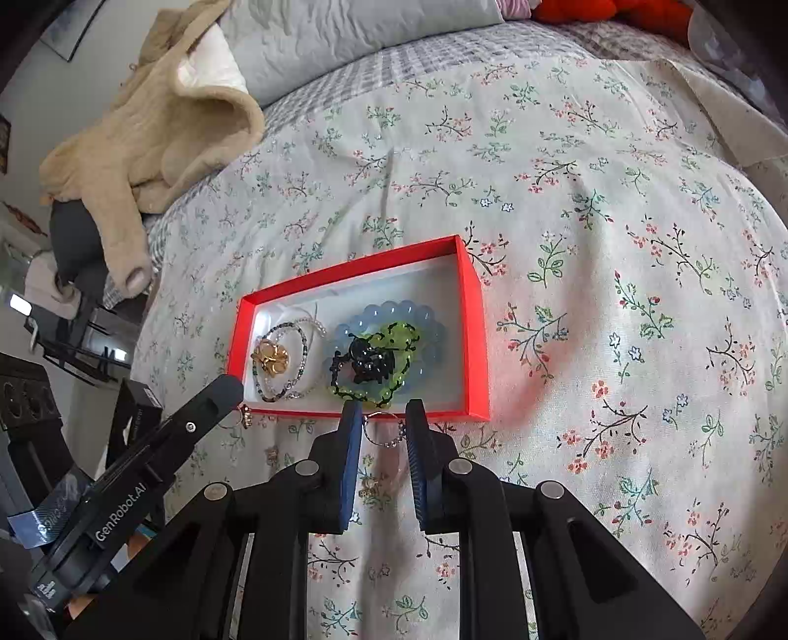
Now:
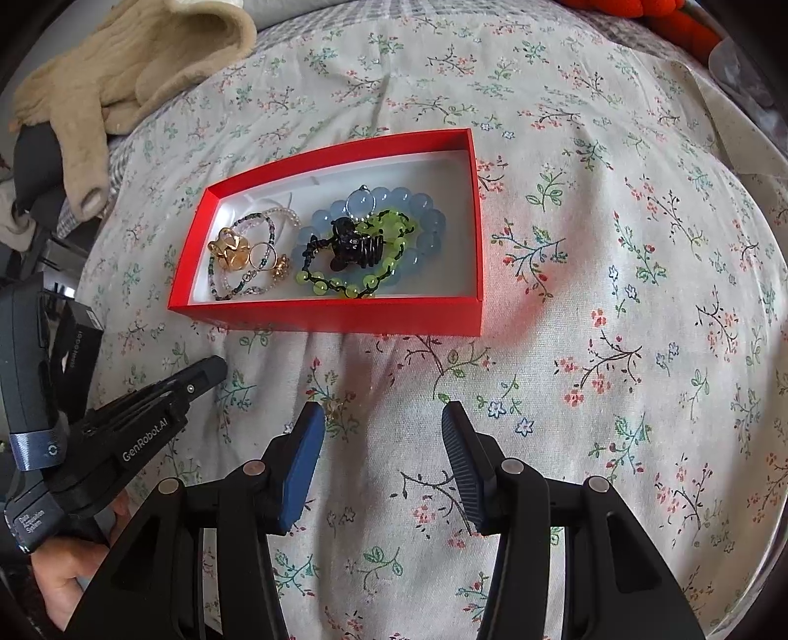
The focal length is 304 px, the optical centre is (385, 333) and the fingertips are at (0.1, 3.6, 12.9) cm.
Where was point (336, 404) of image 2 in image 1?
[373, 482]
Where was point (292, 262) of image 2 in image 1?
[323, 370]
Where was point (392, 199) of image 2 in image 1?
[399, 312]
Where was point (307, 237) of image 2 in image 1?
[332, 351]
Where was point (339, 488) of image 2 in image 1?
[376, 549]
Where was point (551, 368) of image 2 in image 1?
[554, 443]
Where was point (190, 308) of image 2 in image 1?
[242, 406]
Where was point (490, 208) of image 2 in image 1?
[495, 294]
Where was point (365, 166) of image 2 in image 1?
[375, 278]
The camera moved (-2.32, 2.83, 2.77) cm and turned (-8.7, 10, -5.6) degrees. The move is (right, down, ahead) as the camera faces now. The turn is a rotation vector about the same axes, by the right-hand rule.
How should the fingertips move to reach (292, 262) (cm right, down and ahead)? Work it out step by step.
In image 1: (323, 370)
Lens distortion: too large to triangulate
Estimated depth ≈ 14.9 cm
Right of the camera ≈ -4.8 cm
Down from the camera ≈ -3.7 cm
Offset = (right, down, depth) − fingertips = (-4.8, -3.7, 14.9) − (0.1, 3.6, 12.9) = (-4.9, -7.3, 2.0) cm
Between the fingers? no
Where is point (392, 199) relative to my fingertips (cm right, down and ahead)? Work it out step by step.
In image 1: (399, 312)
Lens distortion: too large to triangulate
Estimated depth ≈ 14.2 cm
Right of the camera ≈ 0.4 cm
Down from the camera ≈ -6.7 cm
Offset = (right, down, depth) − fingertips = (0.4, -6.7, 14.2) − (0.1, 3.6, 12.9) = (0.3, -10.3, 1.3) cm
Between the fingers? no
